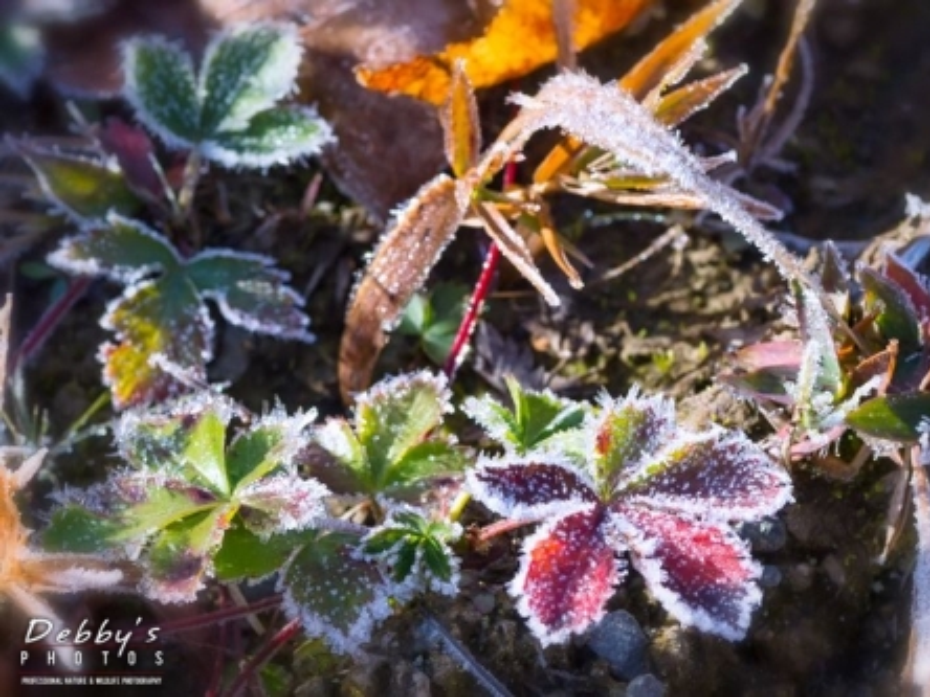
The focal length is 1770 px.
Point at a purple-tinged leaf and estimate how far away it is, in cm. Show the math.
Pixel: (713, 480)
Edges: (631, 480), (788, 480)
Apparent size = 788 - 631 = 157 px
Real size: about 2.0 cm
Depth = focal length * real size / apparent size = 1770 * 2.0 / 157 = 22.5 cm
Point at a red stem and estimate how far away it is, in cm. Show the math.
Pixel: (478, 291)
Edges: (451, 377), (514, 160)
Apparent size = sqrt((514 - 451)^2 + (377 - 160)^2) = 226 px
Real size: about 3.4 cm
Depth = focal length * real size / apparent size = 1770 * 3.4 / 226 = 26.6 cm
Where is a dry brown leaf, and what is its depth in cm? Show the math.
Pixel: (396, 277)
Edges: (342, 396), (449, 178)
Apparent size = sqrt((449 - 342)^2 + (396 - 178)^2) = 243 px
Real size: about 3.6 cm
Depth = focal length * real size / apparent size = 1770 * 3.6 / 243 = 26.2 cm
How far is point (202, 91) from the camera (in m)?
0.285
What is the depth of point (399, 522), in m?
0.236
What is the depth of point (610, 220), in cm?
28.8
